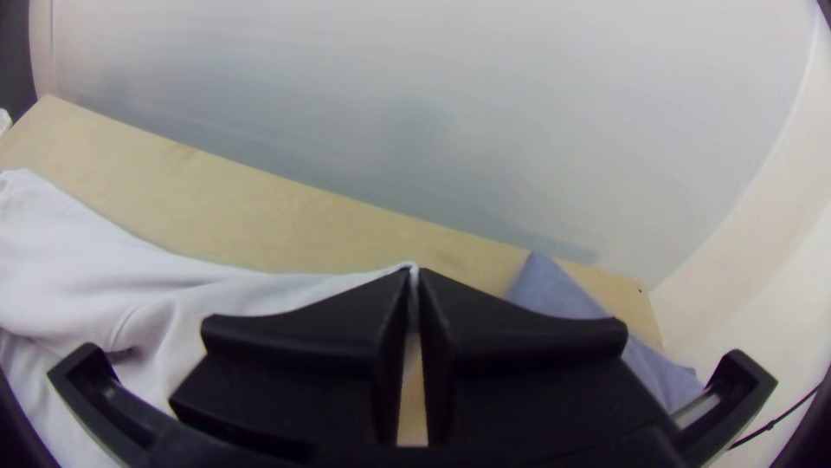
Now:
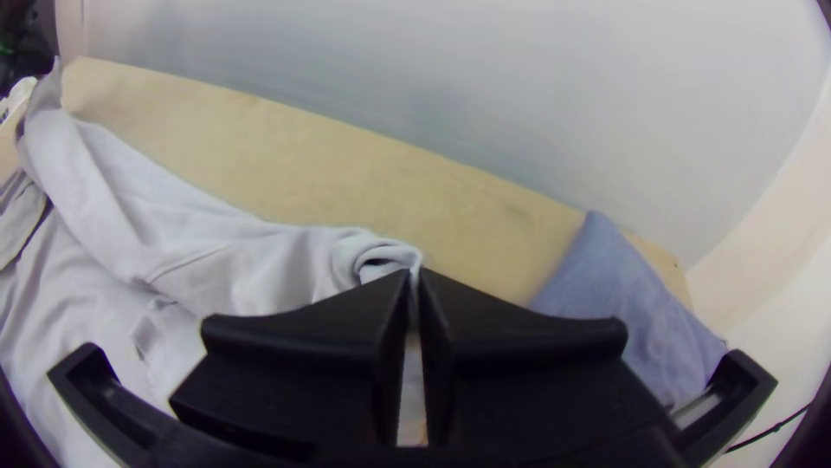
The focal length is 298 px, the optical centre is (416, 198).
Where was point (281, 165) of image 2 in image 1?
[211, 223]
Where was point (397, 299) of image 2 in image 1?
on the gripper
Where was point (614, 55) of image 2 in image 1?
[562, 75]
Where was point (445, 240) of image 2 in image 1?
hidden
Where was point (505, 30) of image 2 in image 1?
[440, 59]
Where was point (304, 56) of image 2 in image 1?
[245, 97]
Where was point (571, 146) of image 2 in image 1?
[520, 174]
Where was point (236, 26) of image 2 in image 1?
[183, 66]
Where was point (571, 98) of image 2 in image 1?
[516, 125]
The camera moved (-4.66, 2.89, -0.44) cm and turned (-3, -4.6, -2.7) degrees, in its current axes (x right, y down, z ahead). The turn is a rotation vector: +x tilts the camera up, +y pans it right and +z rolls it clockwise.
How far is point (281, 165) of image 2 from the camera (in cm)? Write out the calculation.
Same point in image 1: (211, 223)
Lens distortion: too large to triangulate
Estimated depth: about 22.8 cm
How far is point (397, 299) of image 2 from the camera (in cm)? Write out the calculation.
Same point in image 1: it moves with the camera, so can't triangulate
Estimated depth: about 7.1 cm
